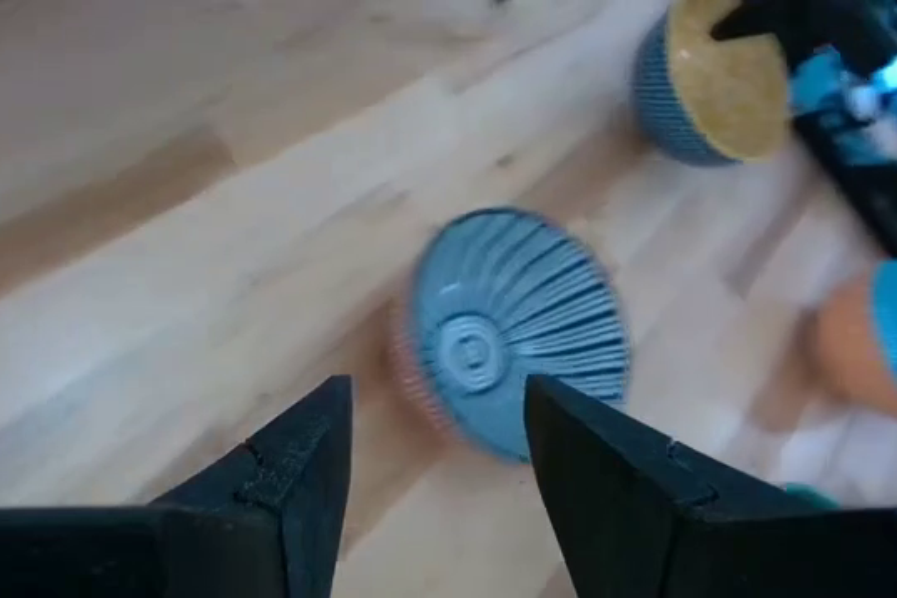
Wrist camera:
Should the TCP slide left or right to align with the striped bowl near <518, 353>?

Right

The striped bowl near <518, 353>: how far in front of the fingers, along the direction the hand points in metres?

Around 0.178 m

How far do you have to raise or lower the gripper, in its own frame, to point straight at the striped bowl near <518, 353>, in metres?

Down: 0.072 m

